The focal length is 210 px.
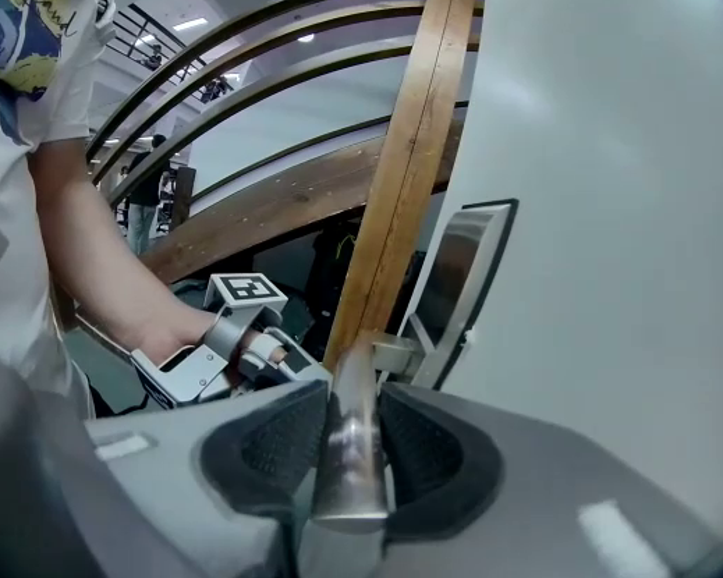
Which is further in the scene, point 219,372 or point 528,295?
point 219,372

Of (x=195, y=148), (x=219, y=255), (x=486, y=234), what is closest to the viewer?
(x=486, y=234)

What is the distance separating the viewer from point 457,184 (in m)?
0.182

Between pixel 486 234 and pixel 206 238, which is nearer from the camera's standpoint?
pixel 486 234

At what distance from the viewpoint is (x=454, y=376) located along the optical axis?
0.120 meters

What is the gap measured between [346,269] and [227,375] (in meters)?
0.967

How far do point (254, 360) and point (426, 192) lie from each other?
0.506 metres

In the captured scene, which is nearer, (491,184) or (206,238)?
(491,184)

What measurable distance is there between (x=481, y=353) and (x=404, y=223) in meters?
0.452

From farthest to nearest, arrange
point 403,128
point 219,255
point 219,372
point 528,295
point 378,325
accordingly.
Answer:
point 219,255, point 378,325, point 403,128, point 219,372, point 528,295

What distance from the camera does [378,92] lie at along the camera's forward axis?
4.803 ft

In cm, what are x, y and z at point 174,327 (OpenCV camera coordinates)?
(-15.9, 3.5, 14.3)

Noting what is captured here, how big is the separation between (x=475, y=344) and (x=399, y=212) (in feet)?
1.469

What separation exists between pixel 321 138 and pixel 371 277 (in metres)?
1.711

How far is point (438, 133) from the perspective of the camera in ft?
1.426

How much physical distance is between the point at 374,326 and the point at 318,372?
16.68 inches

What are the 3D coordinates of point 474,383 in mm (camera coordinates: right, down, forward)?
(59, 50, 99)

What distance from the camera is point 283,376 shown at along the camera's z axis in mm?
158

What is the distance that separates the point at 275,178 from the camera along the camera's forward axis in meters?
0.595

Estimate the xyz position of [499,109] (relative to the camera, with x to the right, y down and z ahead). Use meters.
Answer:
(0.109, -0.138, 0.115)

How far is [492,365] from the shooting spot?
0.089 m

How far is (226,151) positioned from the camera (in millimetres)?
1602

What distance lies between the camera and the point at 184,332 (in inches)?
5.64
